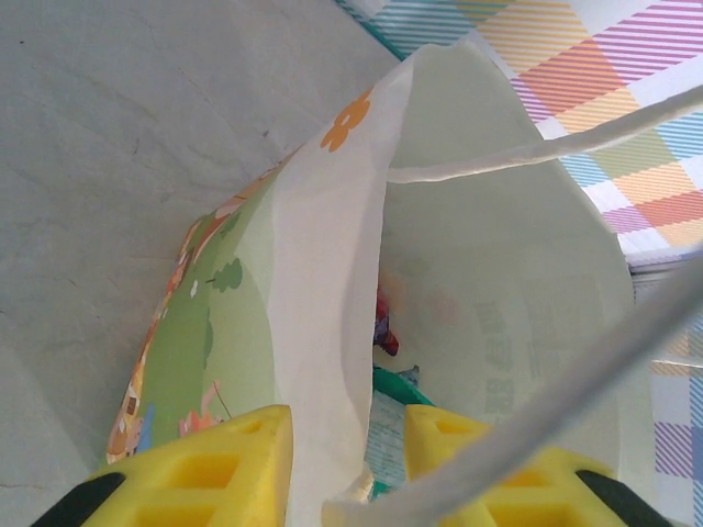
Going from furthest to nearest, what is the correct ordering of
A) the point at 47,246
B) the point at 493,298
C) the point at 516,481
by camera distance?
the point at 47,246, the point at 493,298, the point at 516,481

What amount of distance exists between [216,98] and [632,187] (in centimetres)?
63.9

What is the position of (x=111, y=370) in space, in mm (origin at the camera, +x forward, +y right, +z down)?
(291, -159, 72)

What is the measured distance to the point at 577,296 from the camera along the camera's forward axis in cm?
21.7

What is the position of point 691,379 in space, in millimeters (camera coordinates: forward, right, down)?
(782, 634, 210)

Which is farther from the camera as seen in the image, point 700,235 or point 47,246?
point 700,235

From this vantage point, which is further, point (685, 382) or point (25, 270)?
point (685, 382)

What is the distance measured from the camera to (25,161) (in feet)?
0.907

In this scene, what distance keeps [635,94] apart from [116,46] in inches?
21.94

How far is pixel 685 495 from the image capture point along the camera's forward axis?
0.724 meters

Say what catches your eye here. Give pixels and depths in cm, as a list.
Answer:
- bag wall (324,329): 10.9 cm

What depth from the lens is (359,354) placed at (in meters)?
0.100

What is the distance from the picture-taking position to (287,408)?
0.087 metres

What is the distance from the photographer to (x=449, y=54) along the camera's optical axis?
13.7 cm

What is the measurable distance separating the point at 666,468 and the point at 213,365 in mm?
914

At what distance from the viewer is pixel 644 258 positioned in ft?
2.825

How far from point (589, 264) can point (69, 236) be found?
314 millimetres

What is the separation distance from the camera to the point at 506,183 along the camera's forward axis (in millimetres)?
212
